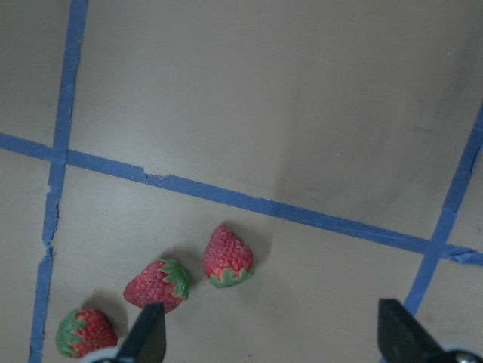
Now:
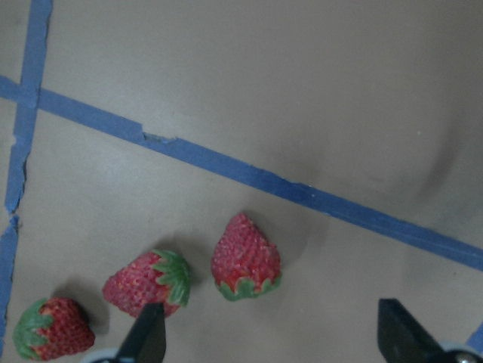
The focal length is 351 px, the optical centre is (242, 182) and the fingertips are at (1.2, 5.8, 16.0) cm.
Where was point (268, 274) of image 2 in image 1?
[243, 264]
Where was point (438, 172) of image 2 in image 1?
[356, 180]
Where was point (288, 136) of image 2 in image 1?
[249, 166]
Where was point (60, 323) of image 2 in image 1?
[91, 325]
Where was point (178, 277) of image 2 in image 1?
[179, 277]
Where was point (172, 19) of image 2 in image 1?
[160, 94]
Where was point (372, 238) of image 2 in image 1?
[318, 233]
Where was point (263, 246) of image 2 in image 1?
[238, 245]
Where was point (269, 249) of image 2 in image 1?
[243, 248]
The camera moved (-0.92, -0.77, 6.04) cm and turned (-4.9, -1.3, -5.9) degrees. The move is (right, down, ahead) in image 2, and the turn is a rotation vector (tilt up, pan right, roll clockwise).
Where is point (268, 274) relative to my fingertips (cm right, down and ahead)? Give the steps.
Match in image 1: (243, 264)
Lens distortion: small
Without the rotation = (243, 264) rotated by (4.9, 1.3, 5.9) degrees = (244, 233)
Disparity in y = 233 - 274 = -41 px
Pixels from centre = 233 - 182 = 51 px
Depth = (focal length * move down - pixels from centre * move ahead) / disparity = (351 * (-0.77) - 51 * 6.04) / (-41) = (-270.27 - 308.04) / (-41) = -578.31 / (-41) = 14.1 cm
Right of the camera = (x - centre x) * depth / focal length = (268 - 242) * 14.1 / 351 = 1.0 cm
Down from the camera = (y - centre y) * depth / focal length = (274 - 182) * 14.1 / 351 = 3.7 cm
Offset = (right, down, depth) - fingertips = (1.0, 3.7, 14.1) - (1.2, 5.8, 16.0) = (-0.2, -2.1, -1.9) cm
If I closed now, would that point be between the fingertips? no
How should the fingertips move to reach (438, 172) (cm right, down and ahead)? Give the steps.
Match in image 1: (356, 180)
Lens distortion: small
Without the rotation = (356, 180) rotated by (4.9, 1.3, 5.9) degrees = (366, 162)
Disparity in x = 366 - 438 = -72 px
Pixels from centre = 366 - 242 = 124 px
Depth = (focal length * move right - pixels from centre * move ahead) / disparity = (351 * (-0.92) - 124 * 6.04) / (-72) = (-322.92 - 748.96) / (-72) = -1071.88 / (-72) = 14.9 cm
Right of the camera = (x - centre x) * depth / focal length = (438 - 242) * 14.9 / 351 = 8.3 cm
Down from the camera = (y - centre y) * depth / focal length = (172 - 182) * 14.9 / 351 = -0.4 cm
Offset = (right, down, depth) - fingertips = (8.3, -0.4, 14.9) - (1.2, 5.8, 16.0) = (7.1, -6.2, -1.1) cm
If I closed now, would that point be between the fingertips? no
